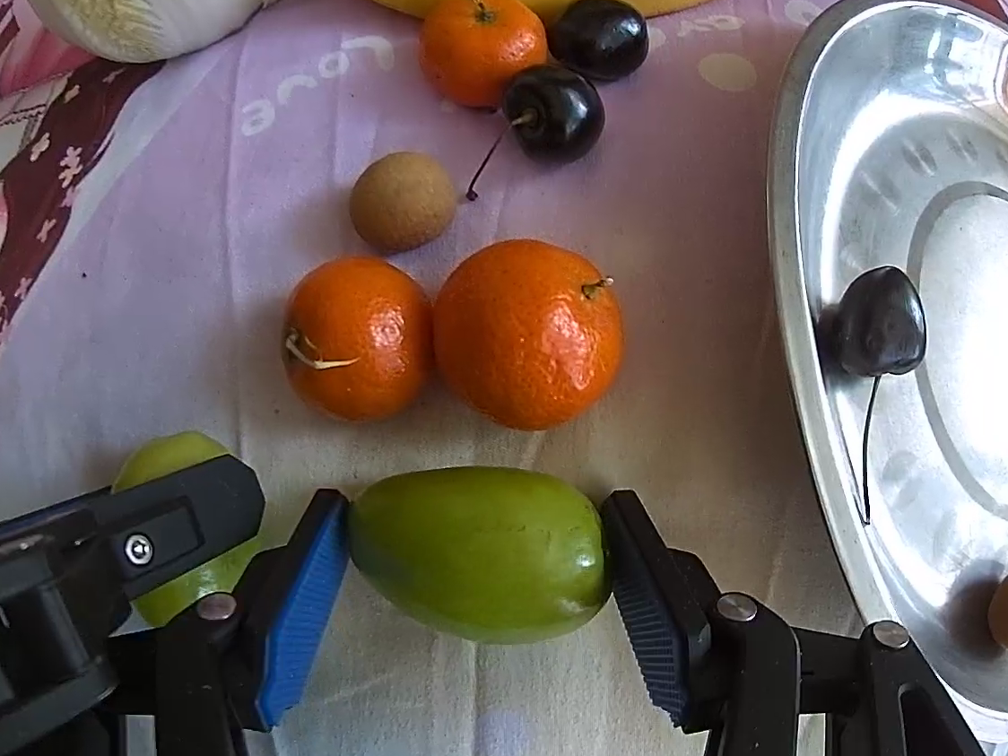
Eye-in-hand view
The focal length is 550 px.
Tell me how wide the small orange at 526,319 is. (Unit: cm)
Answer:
3.9
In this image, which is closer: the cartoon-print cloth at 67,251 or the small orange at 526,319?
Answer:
small orange
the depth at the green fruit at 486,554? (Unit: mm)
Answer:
96
